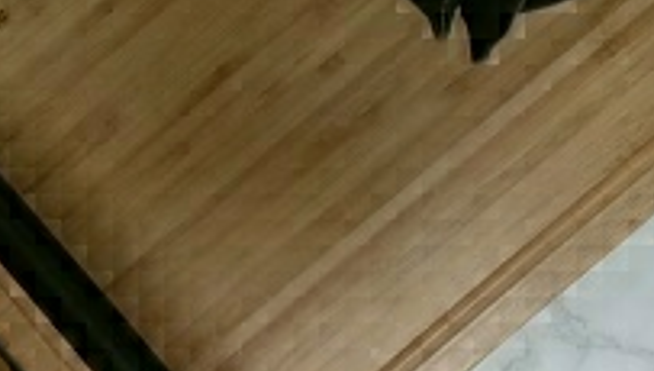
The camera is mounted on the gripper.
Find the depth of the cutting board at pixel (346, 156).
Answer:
About 17.6 inches.
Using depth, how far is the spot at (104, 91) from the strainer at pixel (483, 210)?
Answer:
I don't see the strainer anywhere in the frame.
